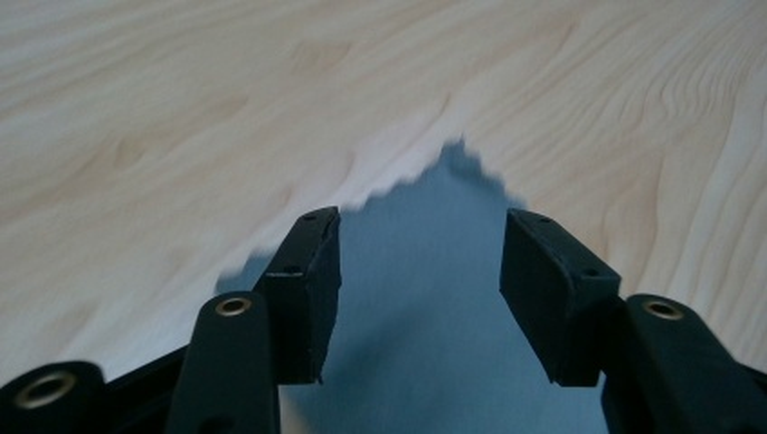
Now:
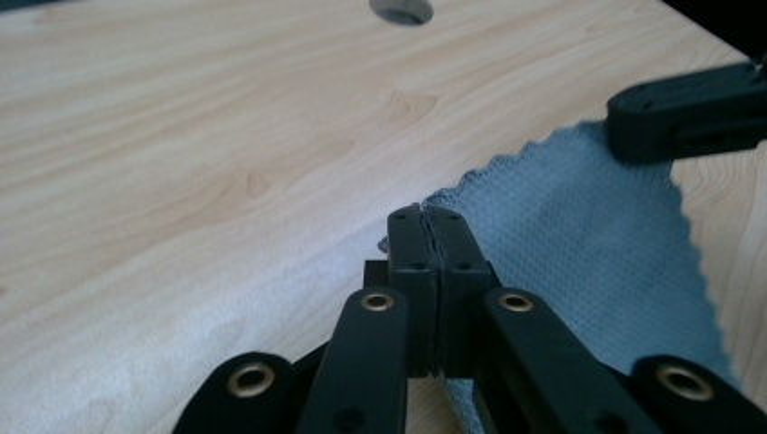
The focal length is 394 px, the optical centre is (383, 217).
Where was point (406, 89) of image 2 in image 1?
[316, 38]
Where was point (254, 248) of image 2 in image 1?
[115, 224]
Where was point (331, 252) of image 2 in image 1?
[206, 222]
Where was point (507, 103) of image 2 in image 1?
[435, 45]
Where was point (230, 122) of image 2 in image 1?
[106, 87]
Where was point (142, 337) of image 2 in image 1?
out of view
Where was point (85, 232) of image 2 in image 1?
out of view
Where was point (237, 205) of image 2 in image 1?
[102, 177]
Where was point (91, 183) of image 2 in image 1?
out of view
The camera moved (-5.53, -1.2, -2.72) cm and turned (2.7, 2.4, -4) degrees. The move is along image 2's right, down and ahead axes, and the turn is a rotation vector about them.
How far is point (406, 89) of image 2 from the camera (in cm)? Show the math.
Same point in image 1: (316, 38)
Lens distortion: small
With the camera's turn undone = (316, 38) rotated by (-2.7, -2.4, 4) degrees = (312, 54)
Disparity in x = 312 − 406 = -94 px
Pixels from centre = 312 − 383 = -71 px
Depth = (focal length × move right − pixels from centre × move ahead) ÷ disparity = (394 × (-5.53) − (-71) × (-2.72)) ÷ (-94) = (-2178.82 − 193.12) ÷ (-94) = -2371.94 ÷ (-94) = 25.2 cm
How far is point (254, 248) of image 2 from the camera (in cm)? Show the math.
Same point in image 1: (115, 224)
Lens distortion: small
With the camera's turn undone = (115, 224) rotated by (-2.7, -2.4, 4) degrees = (89, 223)
Disparity in x = 89 − 254 = -165 px
Pixels from centre = 89 − 383 = -294 px
Depth = (focal length × move right − pixels from centre × move ahead) ÷ disparity = (394 × (-5.53) − (-294) × (-2.72)) ÷ (-165) = (-2178.82 − 799.68) ÷ (-165) = -2978.5 ÷ (-165) = 18.1 cm
